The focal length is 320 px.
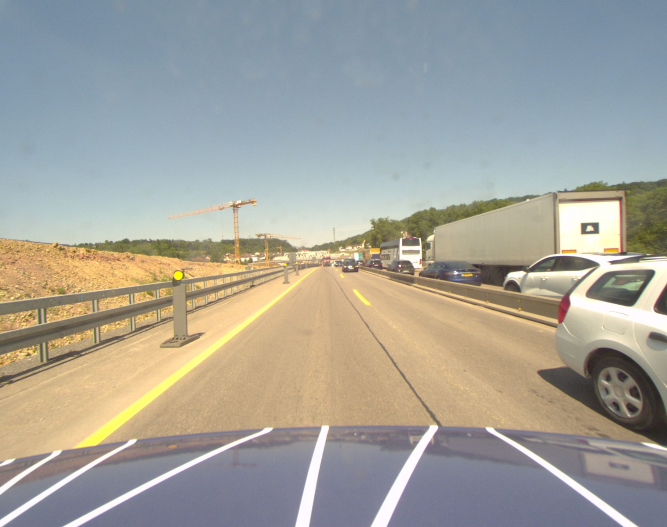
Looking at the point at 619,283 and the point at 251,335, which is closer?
the point at 619,283

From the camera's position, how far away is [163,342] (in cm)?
721

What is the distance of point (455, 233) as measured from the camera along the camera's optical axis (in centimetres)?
2168

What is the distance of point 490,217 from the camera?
17035mm

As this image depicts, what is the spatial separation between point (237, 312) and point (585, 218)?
13.1 meters

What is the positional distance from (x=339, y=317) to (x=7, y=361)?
6.93 metres

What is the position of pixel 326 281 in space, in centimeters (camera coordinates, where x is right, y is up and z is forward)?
(-57, -143, 2424)

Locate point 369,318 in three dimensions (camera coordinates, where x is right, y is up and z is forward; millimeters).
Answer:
(1007, -1586, 9145)

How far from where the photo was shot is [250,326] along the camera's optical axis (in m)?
8.73

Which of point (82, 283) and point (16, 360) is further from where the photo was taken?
point (82, 283)

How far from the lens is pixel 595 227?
12.1 metres

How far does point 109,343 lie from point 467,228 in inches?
737

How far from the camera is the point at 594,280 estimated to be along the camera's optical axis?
334cm

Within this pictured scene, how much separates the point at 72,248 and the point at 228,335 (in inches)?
646

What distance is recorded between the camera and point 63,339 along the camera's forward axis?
5.53 meters

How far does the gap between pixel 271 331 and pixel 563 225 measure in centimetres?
1115

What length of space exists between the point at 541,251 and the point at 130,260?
23.9m

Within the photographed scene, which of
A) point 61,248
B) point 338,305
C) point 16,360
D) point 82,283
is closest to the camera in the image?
point 16,360

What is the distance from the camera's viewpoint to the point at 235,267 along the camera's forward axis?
4362 centimetres

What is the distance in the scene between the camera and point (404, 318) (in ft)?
30.0

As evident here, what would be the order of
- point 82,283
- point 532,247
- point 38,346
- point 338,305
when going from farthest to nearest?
point 82,283 > point 532,247 > point 338,305 > point 38,346

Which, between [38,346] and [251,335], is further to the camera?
[251,335]

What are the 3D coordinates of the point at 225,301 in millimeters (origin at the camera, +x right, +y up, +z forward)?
(-5086, -1782, 14901)
